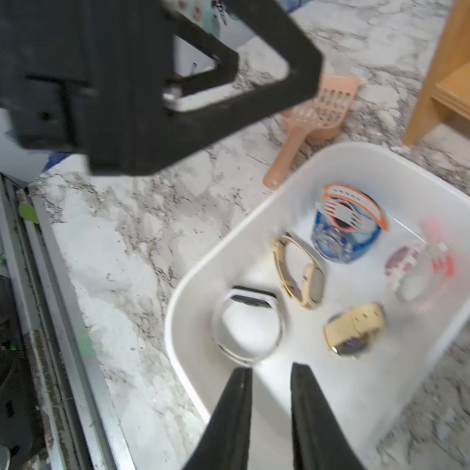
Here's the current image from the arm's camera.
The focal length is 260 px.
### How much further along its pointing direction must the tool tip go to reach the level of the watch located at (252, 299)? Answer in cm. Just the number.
13.2

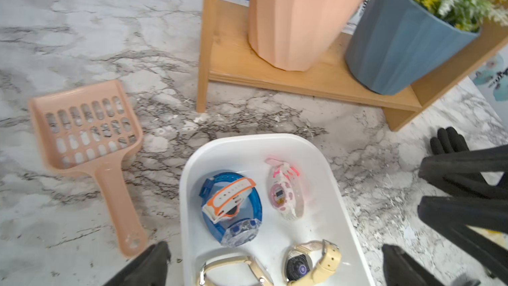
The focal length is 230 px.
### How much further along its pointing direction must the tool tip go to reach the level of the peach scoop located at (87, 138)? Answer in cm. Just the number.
16.3

